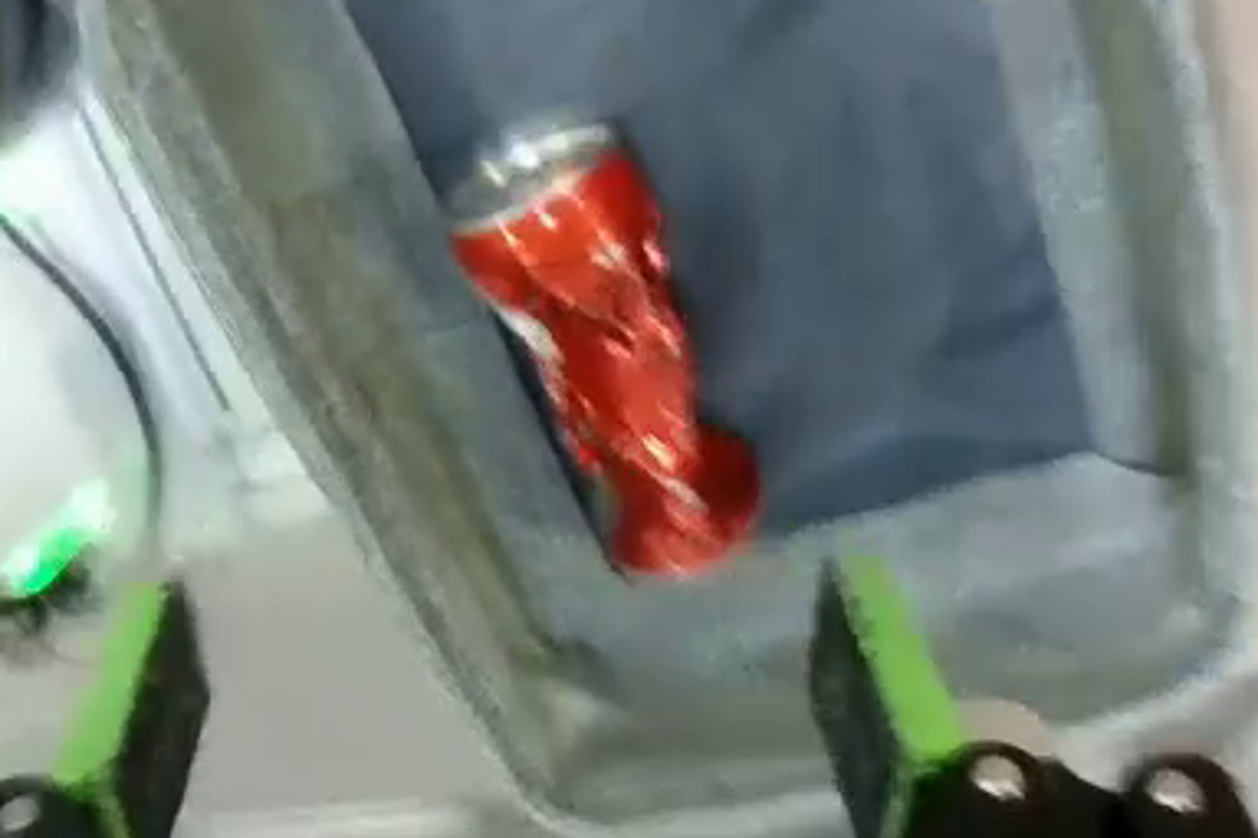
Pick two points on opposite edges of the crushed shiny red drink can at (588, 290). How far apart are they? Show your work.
Physical size ≈ 12.9 cm
Endpoints: (510, 134), (722, 558)
Apparent size = √((722 - 510)² + (558 - 134)²) = 474 px
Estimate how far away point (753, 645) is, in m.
0.360
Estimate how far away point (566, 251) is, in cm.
28.9
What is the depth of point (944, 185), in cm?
30.5
